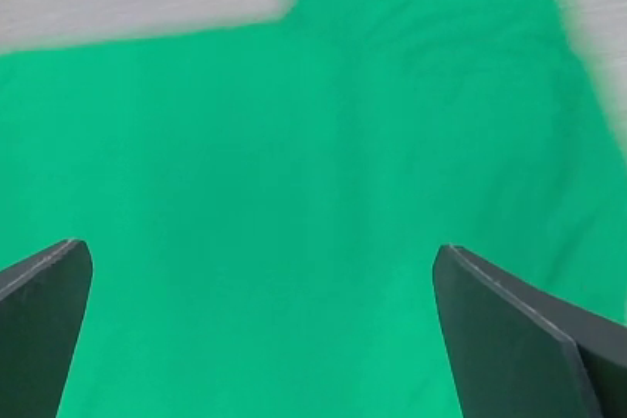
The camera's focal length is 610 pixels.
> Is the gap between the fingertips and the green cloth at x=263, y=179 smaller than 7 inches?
No
